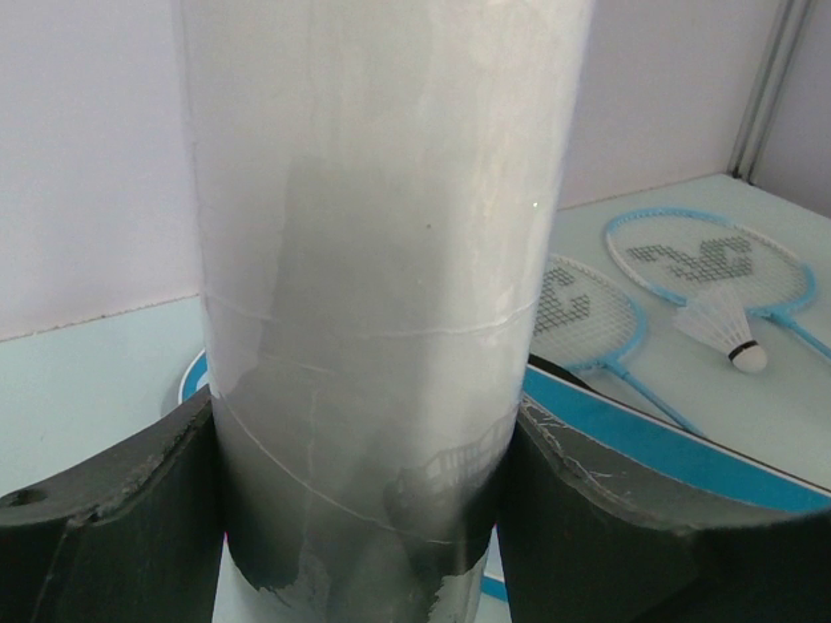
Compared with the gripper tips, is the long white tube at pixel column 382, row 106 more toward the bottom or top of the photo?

Top.

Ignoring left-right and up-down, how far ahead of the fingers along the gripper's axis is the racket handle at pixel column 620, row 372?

Approx. 206 mm.

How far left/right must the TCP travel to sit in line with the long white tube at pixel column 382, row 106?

3 mm to the right.

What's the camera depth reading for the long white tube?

Approx. 66 mm.

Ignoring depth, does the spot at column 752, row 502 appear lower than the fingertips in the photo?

Yes.

